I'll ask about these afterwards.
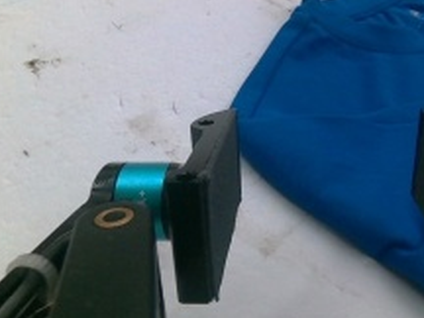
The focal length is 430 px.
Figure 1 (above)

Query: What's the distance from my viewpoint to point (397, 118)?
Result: Roughly 0.191 m.
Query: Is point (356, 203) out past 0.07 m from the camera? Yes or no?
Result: yes
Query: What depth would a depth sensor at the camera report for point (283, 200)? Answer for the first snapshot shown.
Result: That's 0.162 m.
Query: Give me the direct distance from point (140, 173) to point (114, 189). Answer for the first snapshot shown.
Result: That's roughly 0.006 m.
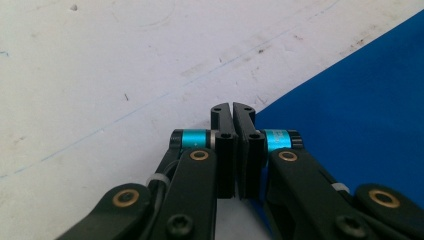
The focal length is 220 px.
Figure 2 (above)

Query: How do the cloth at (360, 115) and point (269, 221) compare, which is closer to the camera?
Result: Point (269, 221), by the look of it.
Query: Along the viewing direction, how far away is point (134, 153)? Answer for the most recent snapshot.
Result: Maybe 0.118 m.
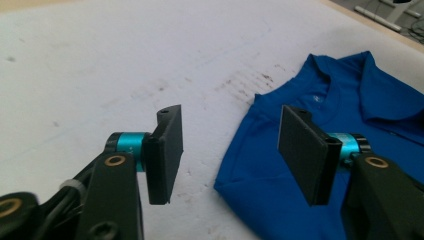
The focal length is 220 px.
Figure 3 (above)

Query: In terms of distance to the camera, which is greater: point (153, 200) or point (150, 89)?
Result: I'd go with point (150, 89).
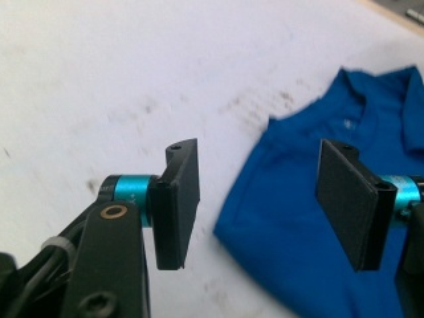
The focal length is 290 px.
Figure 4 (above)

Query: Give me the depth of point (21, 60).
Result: 0.246 m from the camera.
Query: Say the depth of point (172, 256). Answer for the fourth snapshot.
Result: Maybe 0.084 m.
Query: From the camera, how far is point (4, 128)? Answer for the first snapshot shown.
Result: Approximately 0.168 m.
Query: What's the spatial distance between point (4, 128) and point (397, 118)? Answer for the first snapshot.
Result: I'd say 0.163 m.
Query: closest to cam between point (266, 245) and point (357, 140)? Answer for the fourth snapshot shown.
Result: Going with point (266, 245).
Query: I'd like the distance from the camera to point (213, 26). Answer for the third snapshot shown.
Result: Depth: 0.319 m.
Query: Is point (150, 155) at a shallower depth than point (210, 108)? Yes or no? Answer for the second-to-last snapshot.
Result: yes
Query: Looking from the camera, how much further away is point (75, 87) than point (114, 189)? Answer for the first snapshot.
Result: Roughly 0.097 m farther from the camera.
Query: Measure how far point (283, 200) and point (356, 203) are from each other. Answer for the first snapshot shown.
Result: Best guess: 0.028 m.
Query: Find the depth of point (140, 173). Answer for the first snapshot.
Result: 0.088 m from the camera.
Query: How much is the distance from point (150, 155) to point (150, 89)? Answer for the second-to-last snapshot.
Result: roughly 0.154 m
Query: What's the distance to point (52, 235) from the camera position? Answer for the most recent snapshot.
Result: The camera is 0.162 m from point (52, 235).
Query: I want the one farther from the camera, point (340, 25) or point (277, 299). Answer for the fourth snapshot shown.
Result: Point (340, 25), by depth.
